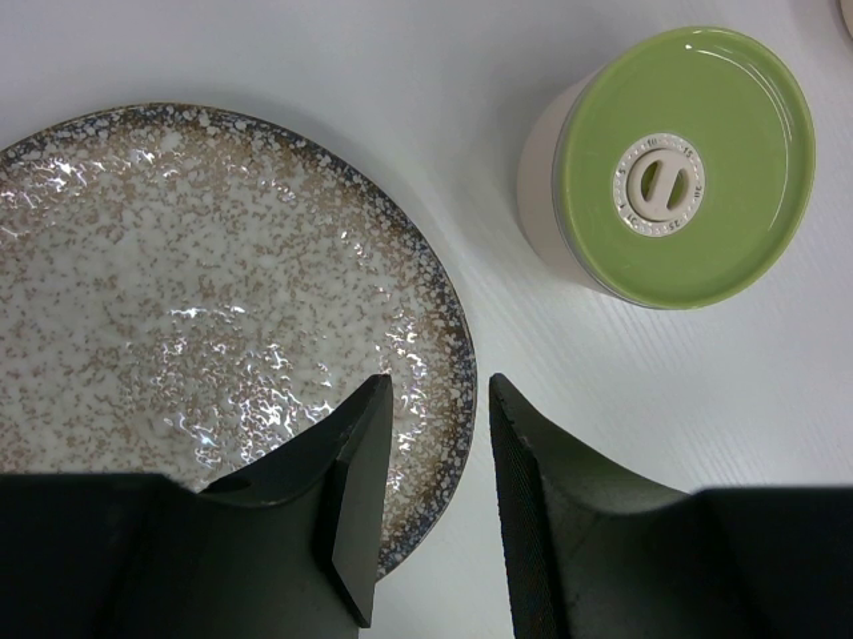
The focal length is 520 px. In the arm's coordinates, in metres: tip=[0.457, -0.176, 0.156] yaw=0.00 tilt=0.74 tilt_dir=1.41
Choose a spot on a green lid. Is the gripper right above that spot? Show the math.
Green lid: pixel (707, 96)
Spot straight below the gripper: (405, 323)
Error right in the image ≈ 0.122 m
Error up in the image ≈ 0.100 m
Image right, in the arm's axes = (cos(yaw), sin(yaw)) = (cos(0.00), sin(0.00)) = (1.000, 0.000)
Image up, in the arm's axes = (-sin(yaw), cos(yaw)) = (0.000, 1.000)
Move = error right × image right + error up × image up = 0.122 × (1.000, 0.000) + 0.100 × (0.000, 1.000) = (0.122, 0.100) m
Goal = tip + move = (0.457, -0.176) + (0.122, 0.100) = (0.579, -0.076) m
Distance to move = √(0.122² + 0.100²) = 0.158 m
Lined up (within 0.02 m)? 0.158 ≥ 0.02, so no
